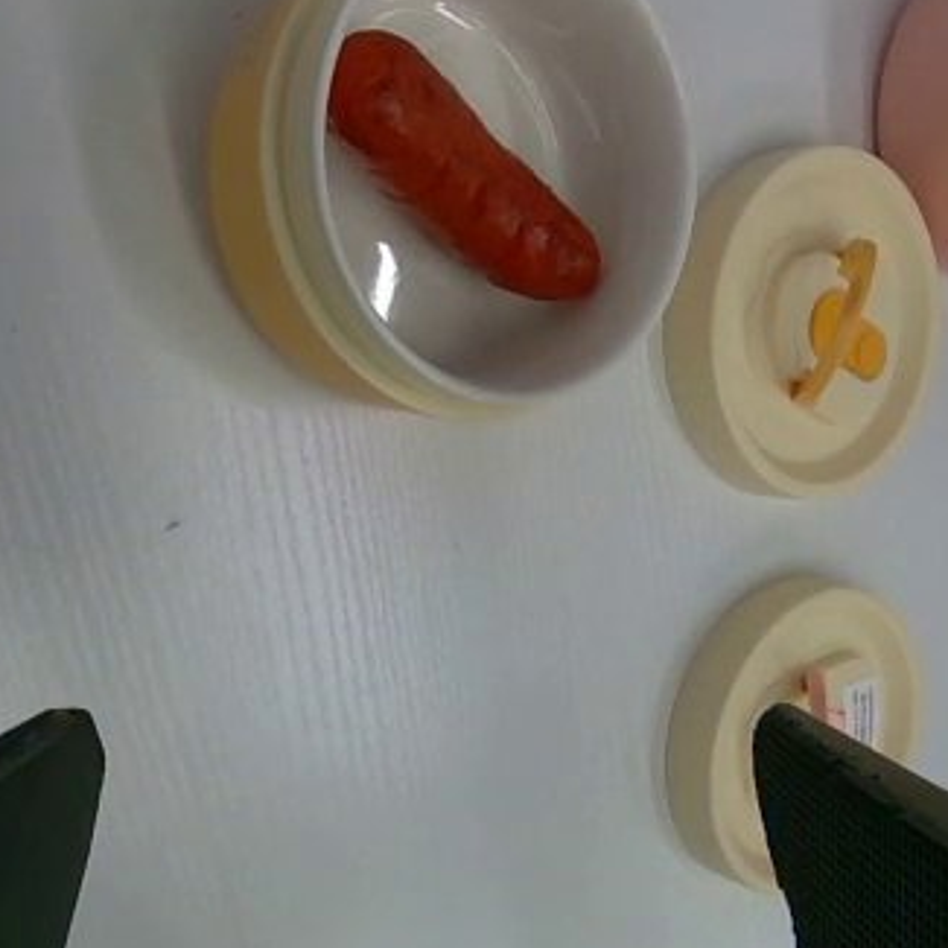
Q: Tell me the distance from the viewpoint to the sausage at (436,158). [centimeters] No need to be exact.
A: 26 centimeters
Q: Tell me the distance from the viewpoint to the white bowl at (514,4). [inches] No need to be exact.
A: 11 inches
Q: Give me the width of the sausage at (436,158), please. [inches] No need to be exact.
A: 1 inch
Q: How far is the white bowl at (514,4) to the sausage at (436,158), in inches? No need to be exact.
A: 2 inches
